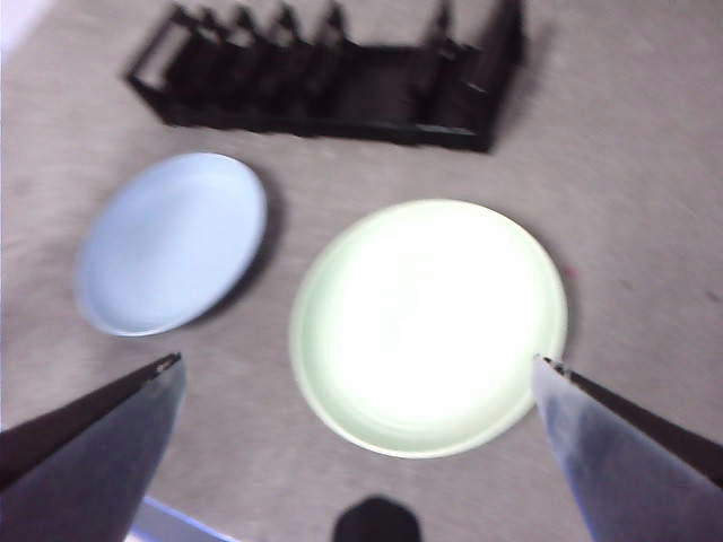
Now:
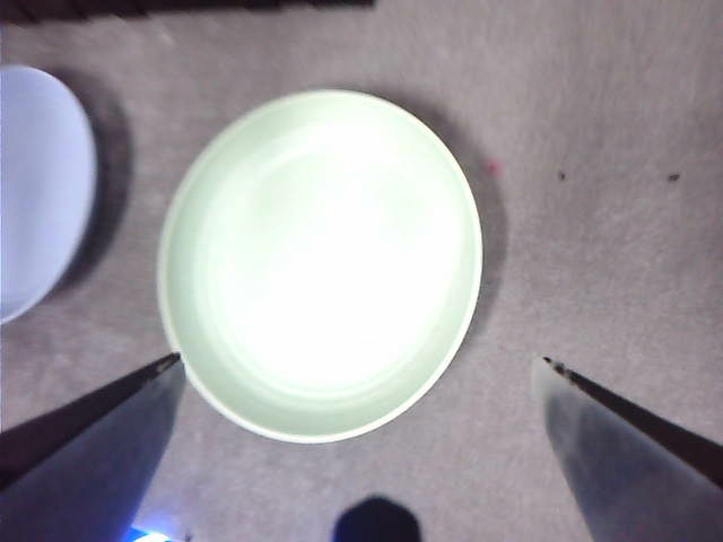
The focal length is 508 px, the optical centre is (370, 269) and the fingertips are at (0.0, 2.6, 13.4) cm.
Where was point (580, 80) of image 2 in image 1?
[644, 222]
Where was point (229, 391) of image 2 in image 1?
[332, 408]
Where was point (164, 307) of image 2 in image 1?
[294, 337]
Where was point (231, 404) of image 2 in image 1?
[332, 416]
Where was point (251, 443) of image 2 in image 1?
[342, 454]
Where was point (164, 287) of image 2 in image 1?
[297, 322]
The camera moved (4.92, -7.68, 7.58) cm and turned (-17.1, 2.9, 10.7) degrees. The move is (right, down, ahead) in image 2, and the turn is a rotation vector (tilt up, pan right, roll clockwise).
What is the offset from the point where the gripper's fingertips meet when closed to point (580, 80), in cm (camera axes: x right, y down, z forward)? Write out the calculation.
In image 1: (644, 222)
Lens distortion: small
Corrected for the turn = (644, 222) rotated by (17.1, -2.9, -10.7) degrees = (606, 11)
Shift in y = 11 - 80 = -69 px
Pixels from centre = 11 - 269 = -258 px
Depth = (focal length * move down - pixels from centre * move ahead) / shift = (508 * (-7.68) - (-258) * 7.58) / (-69) = (-3901.44 - (-1955.64)) / (-69) = -1945.8 / (-69) = 28.2 cm
Right of the camera = (x - centre x) * depth / focal length = (580 - 370) * 28.2 / 508 = 11.7 cm
Down from the camera = (y - centre y) * depth / focal length = (80 - 269) * 28.2 / 508 = -10.5 cm
Offset = (right, down, depth) - fingertips = (11.7, -10.5, 28.2) - (0.0, 2.6, 13.4) = (11.7, -13.1, 14.8) cm
Would the fingertips close on that exact spot? no
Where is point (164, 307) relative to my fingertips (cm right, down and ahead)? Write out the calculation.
In image 1: (294, 337)
Lens distortion: small
Corrected for the turn = (294, 337) rotated by (17.1, -2.9, -10.7) degrees = (267, 201)
Shift in y = 201 - 307 = -106 px
Pixels from centre = 201 - 269 = -68 px
Depth = (focal length * move down - pixels from centre * move ahead) / shift = (508 * (-7.68) - (-68) * 7.58) / (-106) = (-3901.44 - (-515.44)) / (-106) = -3386 / (-106) = 31.9 cm
Right of the camera = (x - centre x) * depth / focal length = (164 - 370) * 31.9 / 508 = -12.9 cm
Down from the camera = (y - centre y) * depth / focal length = (307 - 269) * 31.9 / 508 = 2.4 cm
Offset = (right, down, depth) - fingertips = (-12.9, 2.4, 31.9) - (0.0, 2.6, 13.4) = (-12.9, -0.2, 18.5) cm
Would the fingertips close on that exact spot? no
